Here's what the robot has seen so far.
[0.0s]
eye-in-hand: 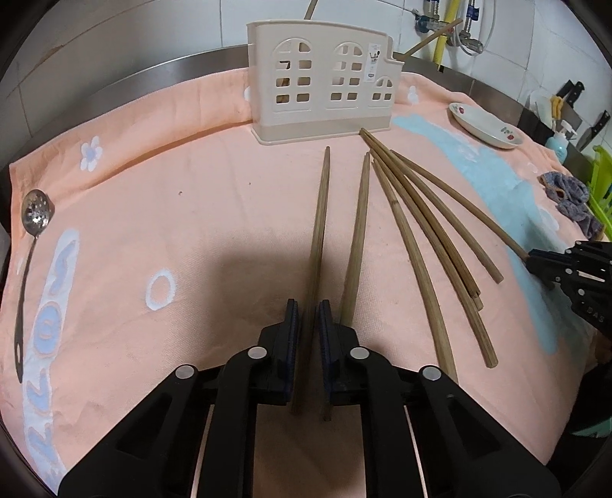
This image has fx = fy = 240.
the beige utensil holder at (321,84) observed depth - 208 mm
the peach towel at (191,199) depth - 182 mm
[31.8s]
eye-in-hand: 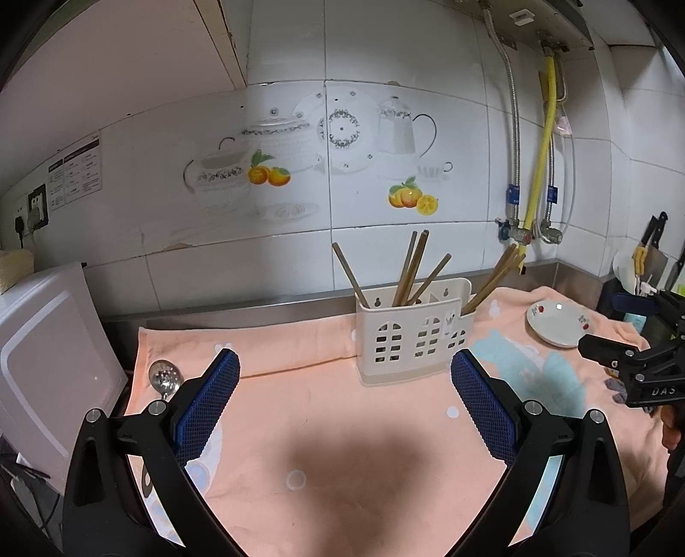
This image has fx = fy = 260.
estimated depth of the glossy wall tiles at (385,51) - 327 mm
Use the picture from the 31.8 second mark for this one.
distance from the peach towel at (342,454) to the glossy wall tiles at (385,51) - 616 mm
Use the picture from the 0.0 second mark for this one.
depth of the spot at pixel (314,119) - 240 mm
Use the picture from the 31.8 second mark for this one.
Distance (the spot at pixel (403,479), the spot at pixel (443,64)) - 659 mm
